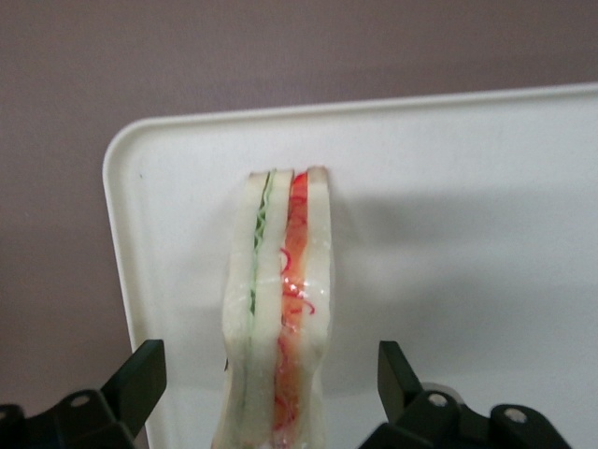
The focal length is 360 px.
[request] how far the sandwich from gripper fingers
In cm, please. Roughly is fine. Just the number.
[reply] 2
